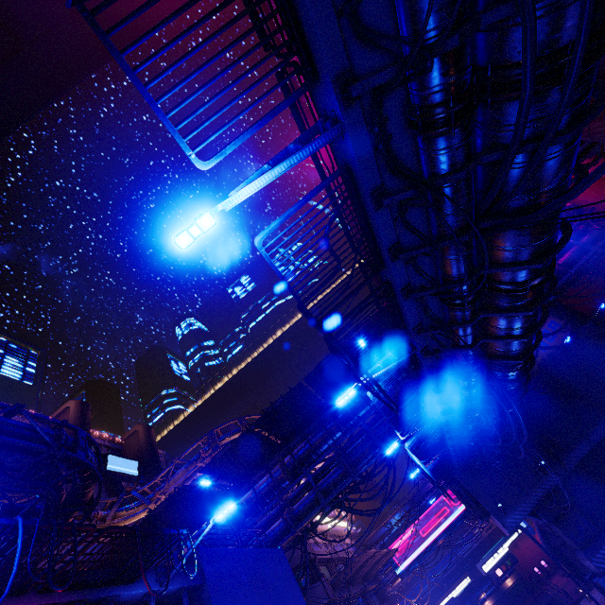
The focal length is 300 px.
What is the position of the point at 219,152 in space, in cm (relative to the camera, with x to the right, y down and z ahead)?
(-118, -214, 432)

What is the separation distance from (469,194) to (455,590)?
49186mm

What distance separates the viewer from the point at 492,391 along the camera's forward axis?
12500mm

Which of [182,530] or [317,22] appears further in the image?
[182,530]

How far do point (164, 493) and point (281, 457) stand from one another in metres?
12.1

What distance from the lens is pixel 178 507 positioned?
1980 centimetres

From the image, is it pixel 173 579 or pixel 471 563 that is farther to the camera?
pixel 471 563

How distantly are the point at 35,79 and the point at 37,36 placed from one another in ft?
16.1

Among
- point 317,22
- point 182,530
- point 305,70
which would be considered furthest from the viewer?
point 182,530

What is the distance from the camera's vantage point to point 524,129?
15.1ft

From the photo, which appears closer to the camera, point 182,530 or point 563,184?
point 563,184

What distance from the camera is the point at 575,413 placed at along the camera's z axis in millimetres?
25906

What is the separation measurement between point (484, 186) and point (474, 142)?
2.97 feet

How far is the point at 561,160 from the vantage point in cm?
527

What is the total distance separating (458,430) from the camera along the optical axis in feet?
57.6

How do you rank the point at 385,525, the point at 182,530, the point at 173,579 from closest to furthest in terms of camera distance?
1. the point at 182,530
2. the point at 173,579
3. the point at 385,525

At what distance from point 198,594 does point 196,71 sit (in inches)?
627

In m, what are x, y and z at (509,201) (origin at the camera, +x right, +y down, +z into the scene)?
(4.03, -1.96, 5.90)

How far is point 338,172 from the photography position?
548 cm

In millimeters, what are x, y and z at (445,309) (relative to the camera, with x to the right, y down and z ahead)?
(4257, 211, 8992)

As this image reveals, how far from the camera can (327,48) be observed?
409 cm

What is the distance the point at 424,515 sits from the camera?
40844mm

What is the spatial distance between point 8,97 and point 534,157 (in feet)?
196
